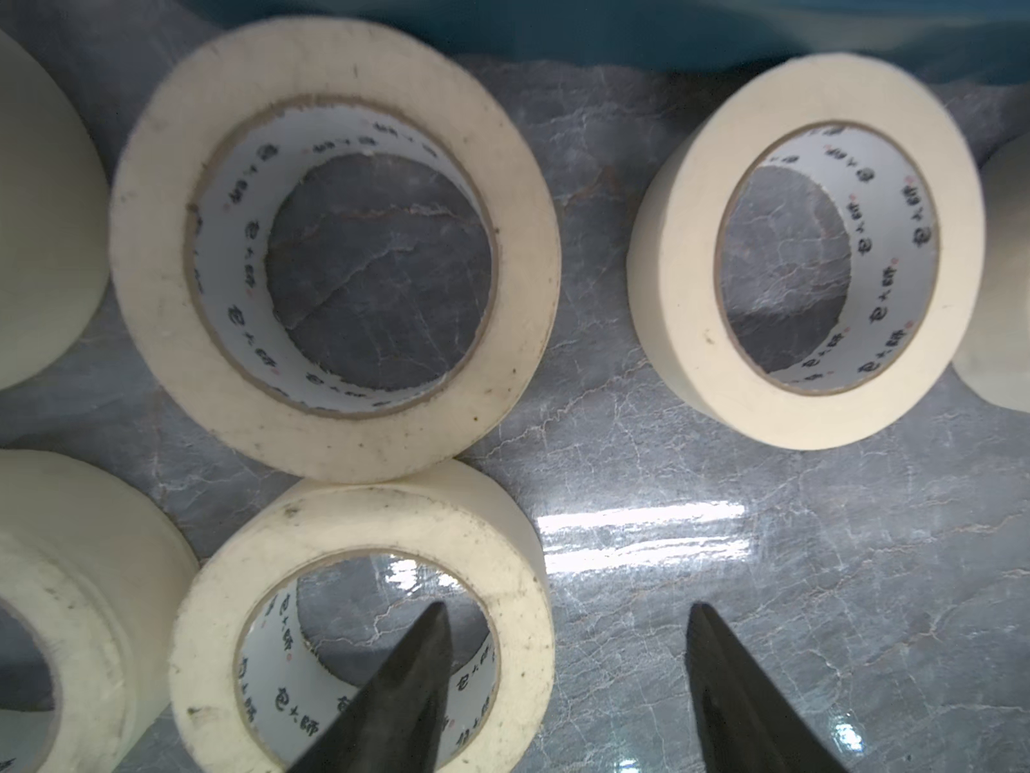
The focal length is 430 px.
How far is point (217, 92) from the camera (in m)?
0.107
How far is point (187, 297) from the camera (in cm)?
11.2
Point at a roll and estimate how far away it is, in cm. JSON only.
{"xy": [833, 116], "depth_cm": 13.2}
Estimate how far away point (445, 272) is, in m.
0.154
